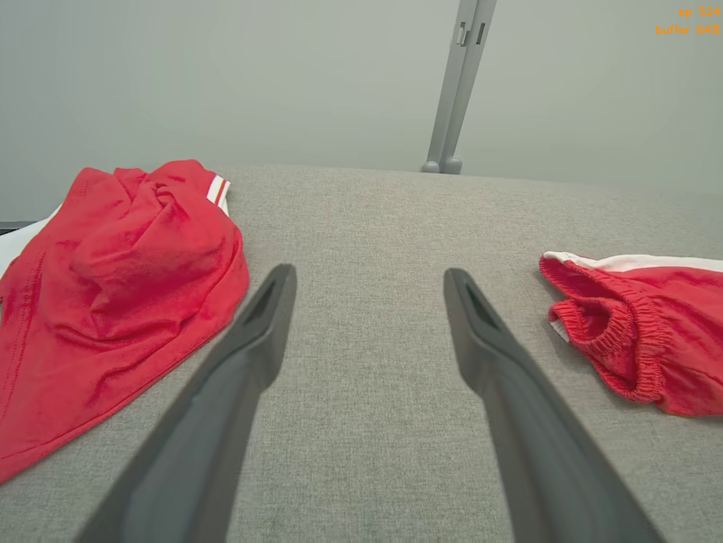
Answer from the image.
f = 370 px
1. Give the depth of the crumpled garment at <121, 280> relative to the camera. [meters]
0.228
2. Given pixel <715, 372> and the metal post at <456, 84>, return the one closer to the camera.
pixel <715, 372>
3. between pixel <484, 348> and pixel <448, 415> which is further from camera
pixel <448, 415>
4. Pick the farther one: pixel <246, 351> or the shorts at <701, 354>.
shorts at <701, 354>
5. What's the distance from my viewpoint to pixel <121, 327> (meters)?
0.238
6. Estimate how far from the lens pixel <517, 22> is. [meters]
0.611
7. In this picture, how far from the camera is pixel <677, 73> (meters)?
0.703
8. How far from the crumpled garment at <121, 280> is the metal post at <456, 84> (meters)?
0.651
